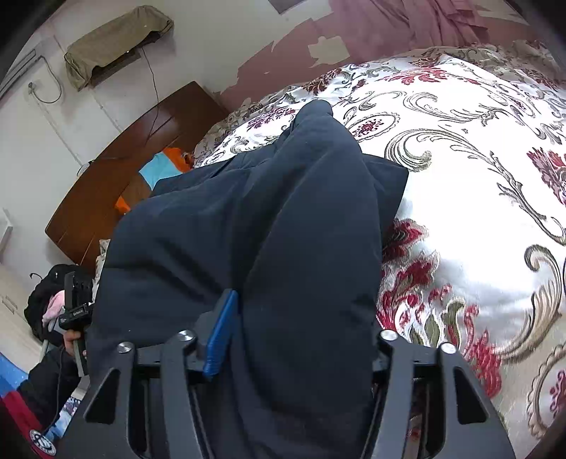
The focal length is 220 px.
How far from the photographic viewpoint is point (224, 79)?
1157mm

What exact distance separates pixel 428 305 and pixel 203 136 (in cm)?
156.2

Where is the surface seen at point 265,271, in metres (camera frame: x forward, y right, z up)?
(0.098, -0.010, -0.015)

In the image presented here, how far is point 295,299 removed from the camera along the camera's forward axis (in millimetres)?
87

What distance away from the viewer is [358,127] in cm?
22.6

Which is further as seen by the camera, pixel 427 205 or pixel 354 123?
pixel 354 123

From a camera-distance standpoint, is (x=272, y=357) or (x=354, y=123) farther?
(x=354, y=123)

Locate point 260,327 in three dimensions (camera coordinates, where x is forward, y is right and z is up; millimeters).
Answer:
(91, -12, -39)

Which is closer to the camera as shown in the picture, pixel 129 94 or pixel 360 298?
pixel 360 298

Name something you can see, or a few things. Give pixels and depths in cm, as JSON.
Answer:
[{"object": "brown wooden headboard", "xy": [124, 177], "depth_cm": 95.6}]

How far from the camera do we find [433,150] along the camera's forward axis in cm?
12.8

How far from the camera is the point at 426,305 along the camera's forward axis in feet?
0.28

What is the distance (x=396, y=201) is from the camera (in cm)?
11.7

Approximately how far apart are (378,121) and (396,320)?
0.21 m

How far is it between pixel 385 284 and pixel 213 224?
0.11 m

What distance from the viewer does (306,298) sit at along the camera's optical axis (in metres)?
0.09

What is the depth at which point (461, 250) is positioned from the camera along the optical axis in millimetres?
81

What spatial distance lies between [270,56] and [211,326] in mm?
1369
